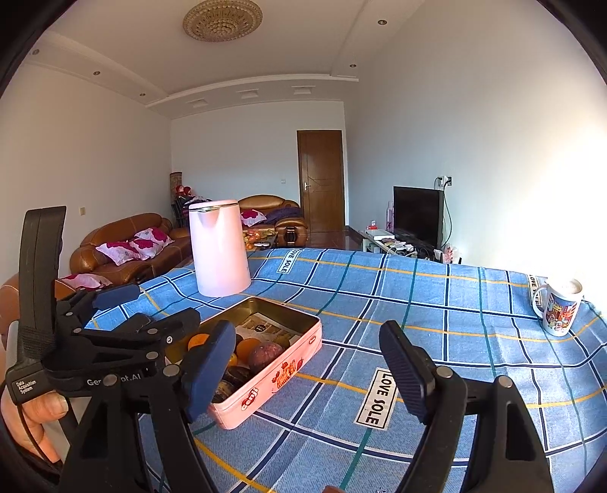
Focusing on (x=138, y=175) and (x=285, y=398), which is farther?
(x=138, y=175)

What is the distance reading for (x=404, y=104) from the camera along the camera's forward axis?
1.850 m

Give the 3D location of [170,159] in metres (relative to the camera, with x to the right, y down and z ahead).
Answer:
(-2.746, -2.075, 3.819)

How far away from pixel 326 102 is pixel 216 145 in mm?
2352

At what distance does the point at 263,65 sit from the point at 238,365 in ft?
12.310

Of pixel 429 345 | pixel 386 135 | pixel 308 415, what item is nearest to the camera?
pixel 308 415

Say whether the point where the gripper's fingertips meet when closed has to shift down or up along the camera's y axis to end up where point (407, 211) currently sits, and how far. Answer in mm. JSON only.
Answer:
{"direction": "up", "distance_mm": 483}

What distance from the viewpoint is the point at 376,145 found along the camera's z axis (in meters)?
2.783

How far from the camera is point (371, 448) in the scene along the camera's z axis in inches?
6.59

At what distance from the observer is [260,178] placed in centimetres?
419.0

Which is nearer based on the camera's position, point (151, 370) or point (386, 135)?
point (151, 370)

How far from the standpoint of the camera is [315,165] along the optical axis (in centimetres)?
429.5

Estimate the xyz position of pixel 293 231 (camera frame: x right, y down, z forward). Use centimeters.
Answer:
(-19.8, -45.2, 347.6)

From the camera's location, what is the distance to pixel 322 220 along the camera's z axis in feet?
15.203

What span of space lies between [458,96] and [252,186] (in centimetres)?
379.6

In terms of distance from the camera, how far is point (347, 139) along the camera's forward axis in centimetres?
405.4

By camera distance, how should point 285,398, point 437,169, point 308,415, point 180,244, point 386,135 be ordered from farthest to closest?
point 180,244
point 386,135
point 437,169
point 285,398
point 308,415

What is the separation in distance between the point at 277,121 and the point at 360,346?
4608 millimetres

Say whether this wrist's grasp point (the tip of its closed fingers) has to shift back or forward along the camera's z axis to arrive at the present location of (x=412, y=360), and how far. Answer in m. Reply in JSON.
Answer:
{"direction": "back", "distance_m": 0.042}

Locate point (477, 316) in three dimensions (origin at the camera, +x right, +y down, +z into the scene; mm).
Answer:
(327, 105, 348)

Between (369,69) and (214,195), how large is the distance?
3519 mm

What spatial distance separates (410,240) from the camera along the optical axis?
1912mm

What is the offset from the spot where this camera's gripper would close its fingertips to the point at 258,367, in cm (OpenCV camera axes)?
(-5.8, 8.9, 12.2)

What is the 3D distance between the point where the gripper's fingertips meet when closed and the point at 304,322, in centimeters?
23.1

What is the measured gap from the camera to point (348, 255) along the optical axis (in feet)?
1.836

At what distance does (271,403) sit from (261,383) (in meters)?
0.034

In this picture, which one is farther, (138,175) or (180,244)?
(138,175)
